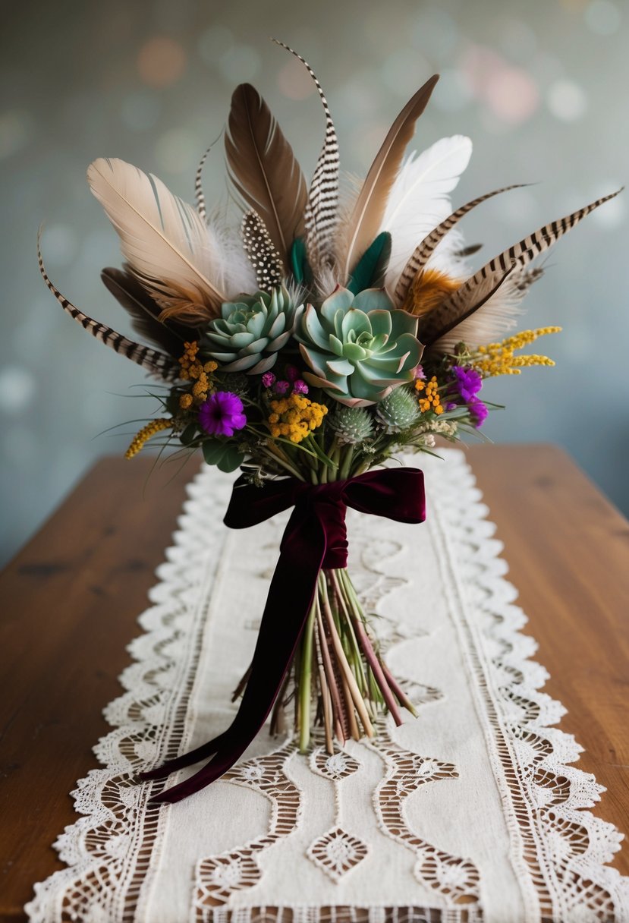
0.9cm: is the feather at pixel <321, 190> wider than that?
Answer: yep
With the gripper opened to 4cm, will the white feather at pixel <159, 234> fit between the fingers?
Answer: nope
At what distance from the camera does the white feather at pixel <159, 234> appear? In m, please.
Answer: approx. 0.837m
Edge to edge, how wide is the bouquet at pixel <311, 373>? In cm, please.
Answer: approx. 32.4cm
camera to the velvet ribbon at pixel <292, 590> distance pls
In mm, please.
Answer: approx. 882mm
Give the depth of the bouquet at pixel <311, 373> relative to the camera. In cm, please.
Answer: approx. 83.6cm
